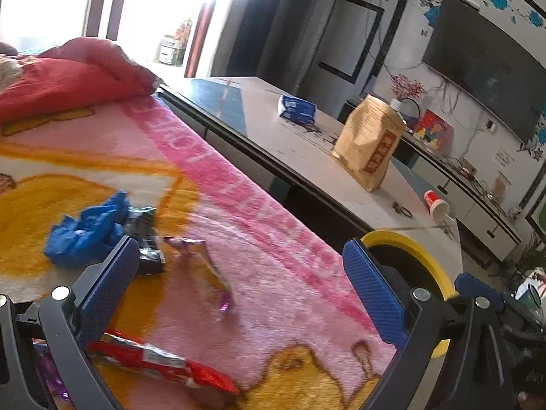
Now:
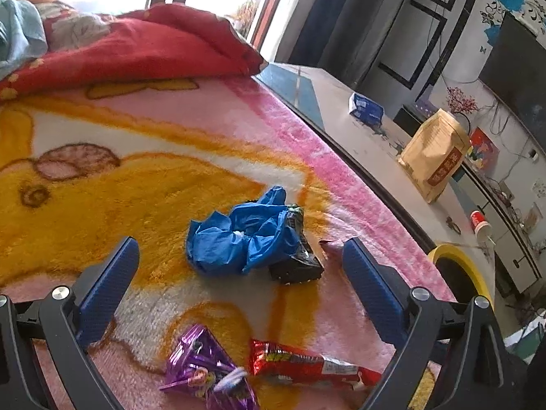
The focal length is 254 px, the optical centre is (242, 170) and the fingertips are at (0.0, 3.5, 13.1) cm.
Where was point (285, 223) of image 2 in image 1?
[114, 221]
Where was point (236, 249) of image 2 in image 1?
[69, 242]
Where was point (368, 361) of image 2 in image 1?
[222, 360]
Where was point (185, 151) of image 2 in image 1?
[65, 171]
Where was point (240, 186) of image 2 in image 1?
[104, 195]
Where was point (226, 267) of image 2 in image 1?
[61, 256]
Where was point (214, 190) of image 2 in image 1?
[81, 200]
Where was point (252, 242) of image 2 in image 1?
[82, 237]
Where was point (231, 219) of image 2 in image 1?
[78, 221]
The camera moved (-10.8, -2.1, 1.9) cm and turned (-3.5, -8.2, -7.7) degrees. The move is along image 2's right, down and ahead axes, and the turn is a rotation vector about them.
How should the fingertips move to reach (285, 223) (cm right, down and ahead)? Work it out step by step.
Match in image 1: (114, 221)
Lens distortion: too large to triangulate
Depth ≈ 16.4 cm
Right of the camera = (x − centre x) × depth ÷ focal length = (285 − 242) × 16.4 ÷ 254 = 2.8 cm
Down from the camera = (y − centre y) × depth ÷ focal length = (223 − 170) × 16.4 ÷ 254 = 3.4 cm
From the fingertips = (right, down, depth) − fingertips = (2.8, 3.4, 16.4) − (0.0, 3.5, 13.1) = (2.8, -0.1, 3.3) cm
Is that point where the fingertips would close? no
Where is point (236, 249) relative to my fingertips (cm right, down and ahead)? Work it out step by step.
Match in image 1: (69, 242)
Lens distortion: too large to triangulate
Depth ≈ 15.0 cm
Right of the camera = (x − centre x) × depth ÷ focal length = (236 − 242) × 15.0 ÷ 254 = -0.4 cm
Down from the camera = (y − centre y) × depth ÷ focal length = (249 − 170) × 15.0 ÷ 254 = 4.7 cm
From the fingertips = (right, down, depth) − fingertips = (-0.4, 4.7, 15.0) − (0.0, 3.5, 13.1) = (-0.4, 1.2, 1.9) cm
Is that point where the fingertips would close? no
